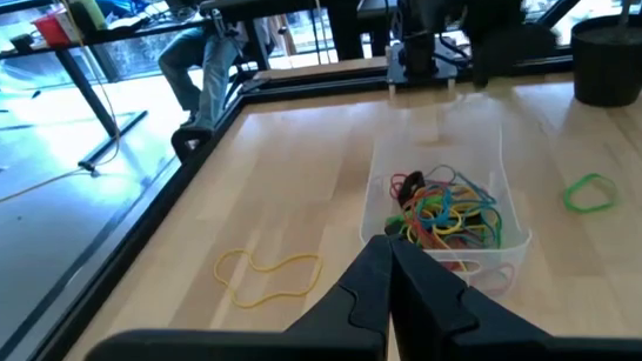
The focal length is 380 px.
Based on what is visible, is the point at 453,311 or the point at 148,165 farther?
the point at 148,165

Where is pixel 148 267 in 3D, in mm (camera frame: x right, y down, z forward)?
(-209, 106, 470)

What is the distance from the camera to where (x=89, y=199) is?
2501mm

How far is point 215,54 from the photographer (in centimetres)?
251.2

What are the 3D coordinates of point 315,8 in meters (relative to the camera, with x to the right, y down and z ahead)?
(-0.013, -0.444, 0.991)

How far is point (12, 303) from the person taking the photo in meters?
1.869

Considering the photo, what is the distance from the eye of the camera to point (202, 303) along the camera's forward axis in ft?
1.333

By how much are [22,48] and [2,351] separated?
1739mm

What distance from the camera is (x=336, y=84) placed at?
0.751m

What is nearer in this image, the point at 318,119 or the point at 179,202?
the point at 179,202

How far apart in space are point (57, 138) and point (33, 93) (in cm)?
99.1

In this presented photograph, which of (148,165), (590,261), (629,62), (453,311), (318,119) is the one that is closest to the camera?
(453,311)

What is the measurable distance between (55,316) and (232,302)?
0.194m

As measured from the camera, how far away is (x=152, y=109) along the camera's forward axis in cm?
349.6

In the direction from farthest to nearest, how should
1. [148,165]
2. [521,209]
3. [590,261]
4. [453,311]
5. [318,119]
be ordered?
[148,165] → [318,119] → [521,209] → [590,261] → [453,311]

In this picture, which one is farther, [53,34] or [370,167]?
[53,34]

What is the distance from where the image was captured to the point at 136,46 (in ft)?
11.441

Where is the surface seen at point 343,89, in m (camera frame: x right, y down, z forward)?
(0.045, -0.176, 0.745)

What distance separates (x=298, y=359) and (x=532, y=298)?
0.361 m

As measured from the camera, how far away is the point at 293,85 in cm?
81.6

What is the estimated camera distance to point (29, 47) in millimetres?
2365

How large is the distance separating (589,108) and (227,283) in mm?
555

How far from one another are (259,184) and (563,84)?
0.518 meters
